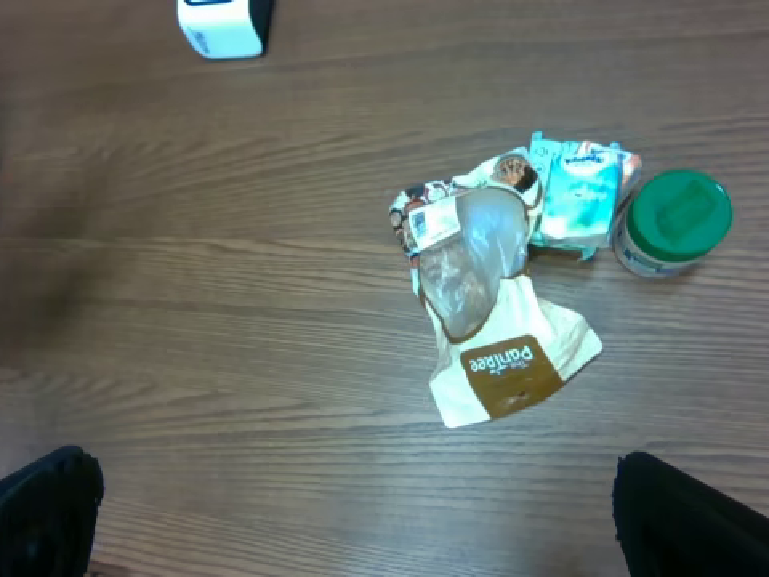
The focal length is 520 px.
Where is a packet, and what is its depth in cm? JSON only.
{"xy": [516, 343], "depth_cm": 40.1}
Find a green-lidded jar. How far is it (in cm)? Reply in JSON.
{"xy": [676, 223], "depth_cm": 37.2}
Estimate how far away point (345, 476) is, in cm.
47.9
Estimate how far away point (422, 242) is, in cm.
46.9
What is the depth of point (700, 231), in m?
0.366
